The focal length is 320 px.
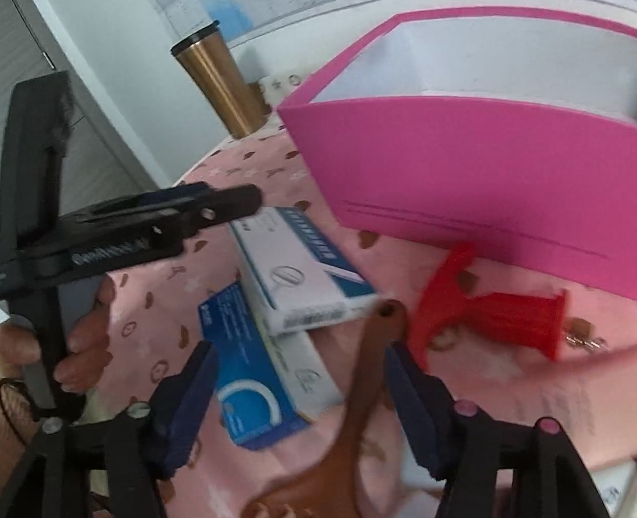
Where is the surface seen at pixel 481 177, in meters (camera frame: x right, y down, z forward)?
(0.077, -0.038, 0.131)

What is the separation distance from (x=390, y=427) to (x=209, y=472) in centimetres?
10.6

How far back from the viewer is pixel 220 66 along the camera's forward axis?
388 millimetres

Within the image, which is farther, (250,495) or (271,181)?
(271,181)

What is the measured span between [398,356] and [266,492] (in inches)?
4.15

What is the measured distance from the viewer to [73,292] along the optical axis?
0.428ft

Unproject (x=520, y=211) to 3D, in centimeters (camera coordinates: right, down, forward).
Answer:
(9.9, -2.4, 13.0)

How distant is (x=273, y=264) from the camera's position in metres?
0.18

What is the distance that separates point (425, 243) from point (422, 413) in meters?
0.14

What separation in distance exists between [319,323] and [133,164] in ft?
4.62

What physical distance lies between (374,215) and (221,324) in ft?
0.40

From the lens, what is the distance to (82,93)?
0.90 metres

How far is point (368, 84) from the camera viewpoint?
24.1cm

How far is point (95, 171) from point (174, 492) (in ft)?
4.52

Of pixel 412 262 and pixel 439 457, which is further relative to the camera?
pixel 412 262

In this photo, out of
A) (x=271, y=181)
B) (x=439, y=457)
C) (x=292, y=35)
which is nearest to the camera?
(x=439, y=457)

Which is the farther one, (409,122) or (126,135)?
(126,135)

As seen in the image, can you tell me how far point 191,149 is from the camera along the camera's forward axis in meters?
1.01

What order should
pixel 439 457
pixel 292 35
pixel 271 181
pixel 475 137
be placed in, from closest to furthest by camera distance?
pixel 439 457 < pixel 475 137 < pixel 271 181 < pixel 292 35

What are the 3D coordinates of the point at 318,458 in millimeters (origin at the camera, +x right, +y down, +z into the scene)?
(1, 100, 135)

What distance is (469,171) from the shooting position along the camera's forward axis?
132 mm

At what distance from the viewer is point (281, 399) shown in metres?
0.14

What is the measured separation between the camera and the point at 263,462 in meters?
0.14
